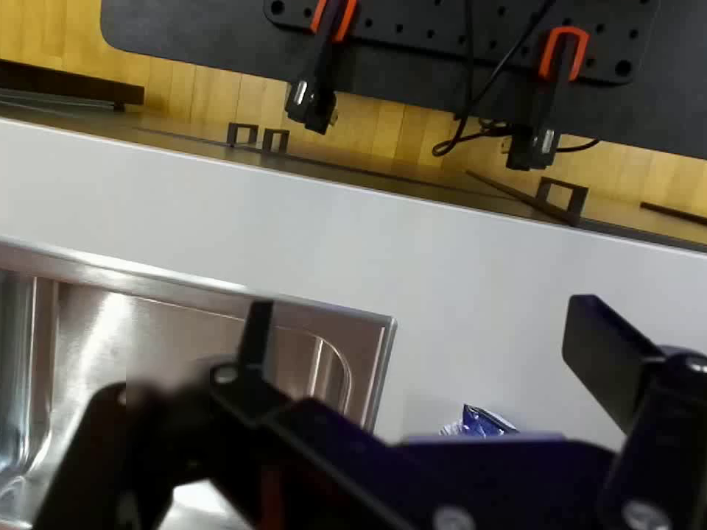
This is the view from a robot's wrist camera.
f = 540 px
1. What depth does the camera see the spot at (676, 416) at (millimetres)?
Roughly 96 millimetres
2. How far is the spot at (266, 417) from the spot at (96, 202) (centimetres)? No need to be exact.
Roughly 50 centimetres
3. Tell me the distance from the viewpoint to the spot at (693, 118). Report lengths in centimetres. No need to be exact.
Roughly 47 centimetres
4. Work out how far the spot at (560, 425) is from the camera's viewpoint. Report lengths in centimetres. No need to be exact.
Roughly 54 centimetres
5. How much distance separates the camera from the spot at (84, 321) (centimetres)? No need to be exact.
Roughly 62 centimetres
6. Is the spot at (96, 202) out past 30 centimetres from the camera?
Yes
